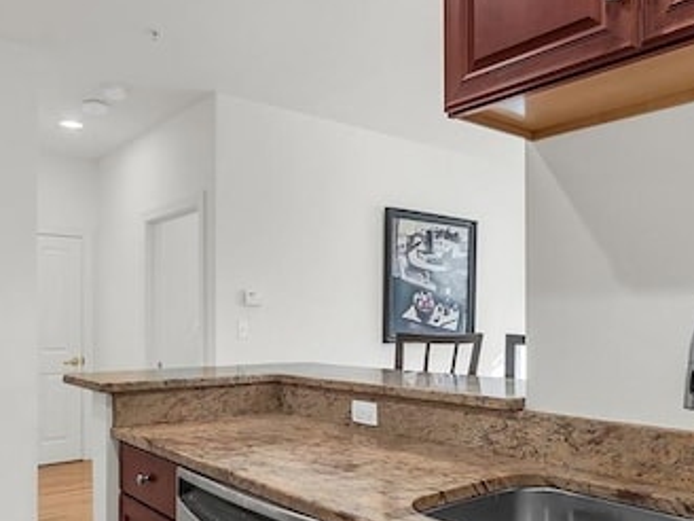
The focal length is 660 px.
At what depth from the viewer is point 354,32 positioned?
132 inches

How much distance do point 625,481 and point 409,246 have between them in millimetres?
3826

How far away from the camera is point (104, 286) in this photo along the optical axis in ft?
18.1

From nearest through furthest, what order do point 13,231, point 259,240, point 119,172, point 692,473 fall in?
point 692,473 < point 13,231 < point 259,240 < point 119,172

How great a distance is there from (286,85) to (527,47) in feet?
9.58

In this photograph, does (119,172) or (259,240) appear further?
(119,172)

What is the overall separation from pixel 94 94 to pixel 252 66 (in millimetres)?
1147

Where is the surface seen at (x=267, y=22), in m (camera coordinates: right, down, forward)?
(-0.39, -1.13, 3.21)

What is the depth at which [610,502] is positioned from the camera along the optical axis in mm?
1333

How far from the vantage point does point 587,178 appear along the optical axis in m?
1.55

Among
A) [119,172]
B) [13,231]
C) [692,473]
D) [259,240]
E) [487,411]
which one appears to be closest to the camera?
[692,473]

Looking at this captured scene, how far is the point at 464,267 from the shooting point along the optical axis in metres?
5.57

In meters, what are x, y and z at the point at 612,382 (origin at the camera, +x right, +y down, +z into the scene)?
(0.59, 0.27, 1.47)

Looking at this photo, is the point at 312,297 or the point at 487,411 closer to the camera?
the point at 487,411

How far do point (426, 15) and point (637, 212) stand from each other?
203cm

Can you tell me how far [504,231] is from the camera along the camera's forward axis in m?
6.01

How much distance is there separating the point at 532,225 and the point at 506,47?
0.49m

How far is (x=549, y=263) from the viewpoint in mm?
1612

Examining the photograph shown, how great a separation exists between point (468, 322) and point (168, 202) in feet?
8.68

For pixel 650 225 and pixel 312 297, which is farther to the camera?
pixel 312 297

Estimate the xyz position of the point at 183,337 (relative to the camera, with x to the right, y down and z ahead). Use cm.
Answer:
(-115, 55, 451)

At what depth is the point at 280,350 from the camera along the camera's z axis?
4.36 meters

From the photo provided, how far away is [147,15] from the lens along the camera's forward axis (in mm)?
3133
